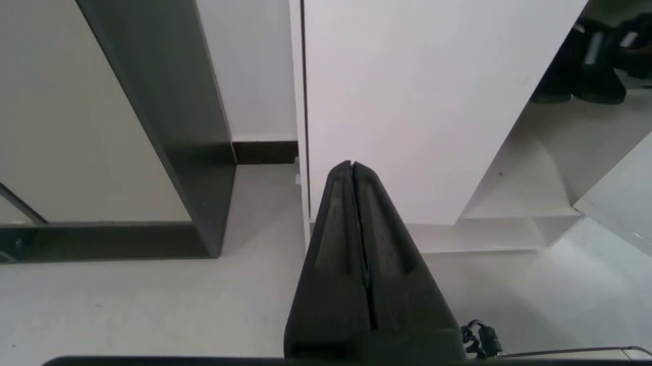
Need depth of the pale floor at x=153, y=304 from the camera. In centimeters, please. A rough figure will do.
The pale floor at x=153, y=304 sits about 59 centimeters away.
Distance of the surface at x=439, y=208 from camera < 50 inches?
Yes.
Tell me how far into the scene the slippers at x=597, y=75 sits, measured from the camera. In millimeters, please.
Maybe 431 millimeters.
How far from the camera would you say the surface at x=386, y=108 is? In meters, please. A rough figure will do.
Roughly 0.38 meters from the viewpoint.
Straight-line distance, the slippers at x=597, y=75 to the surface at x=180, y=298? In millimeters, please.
That's roughly 724 millimeters.
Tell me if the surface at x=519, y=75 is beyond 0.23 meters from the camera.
Yes.
